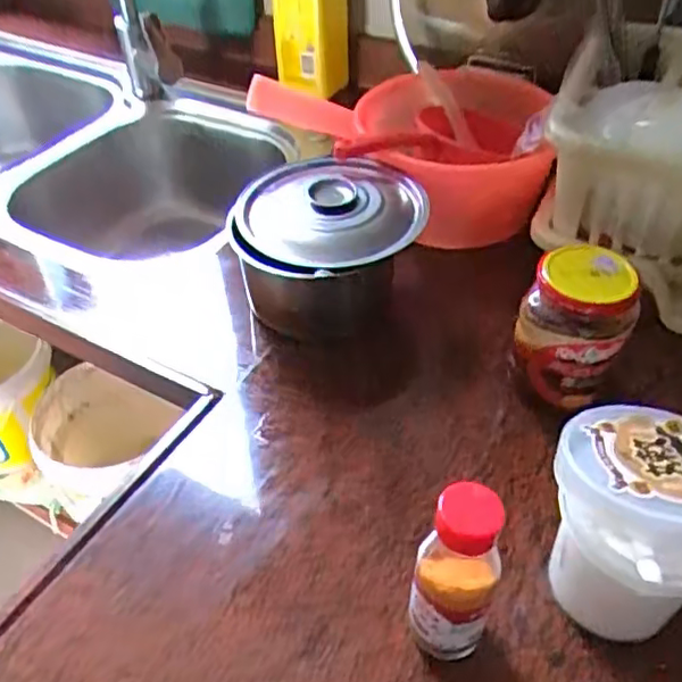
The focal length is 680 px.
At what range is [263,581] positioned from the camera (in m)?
0.458

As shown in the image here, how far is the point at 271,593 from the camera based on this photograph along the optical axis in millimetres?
452

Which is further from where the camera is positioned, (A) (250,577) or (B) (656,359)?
(B) (656,359)

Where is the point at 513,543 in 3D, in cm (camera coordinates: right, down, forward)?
(12.0, 14.1, 47.3)

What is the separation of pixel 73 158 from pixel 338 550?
38.79 inches

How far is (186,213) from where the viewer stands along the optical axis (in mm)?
1121

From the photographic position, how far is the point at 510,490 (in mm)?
494

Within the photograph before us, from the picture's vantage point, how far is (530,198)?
2.185 ft

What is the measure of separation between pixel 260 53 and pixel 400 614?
96.4cm

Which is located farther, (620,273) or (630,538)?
(620,273)

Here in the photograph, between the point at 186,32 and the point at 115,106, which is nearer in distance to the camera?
the point at 115,106

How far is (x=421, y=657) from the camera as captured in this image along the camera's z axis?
1.354ft

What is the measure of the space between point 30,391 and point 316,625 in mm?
1041

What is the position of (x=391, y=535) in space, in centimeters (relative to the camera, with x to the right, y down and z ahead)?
(3.5, 13.5, 47.2)

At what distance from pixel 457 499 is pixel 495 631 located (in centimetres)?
13.6

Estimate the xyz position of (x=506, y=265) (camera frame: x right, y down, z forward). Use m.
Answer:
(0.157, -0.072, 0.646)

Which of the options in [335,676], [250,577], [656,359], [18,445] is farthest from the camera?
[18,445]

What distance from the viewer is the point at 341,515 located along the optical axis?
483 millimetres

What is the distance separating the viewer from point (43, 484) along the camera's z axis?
1.291 metres

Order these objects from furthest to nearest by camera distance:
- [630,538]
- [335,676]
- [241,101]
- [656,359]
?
[241,101] > [656,359] > [335,676] > [630,538]

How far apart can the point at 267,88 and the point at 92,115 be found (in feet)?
1.808

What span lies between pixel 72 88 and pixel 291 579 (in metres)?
1.010

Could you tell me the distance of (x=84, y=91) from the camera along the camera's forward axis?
1.131 meters
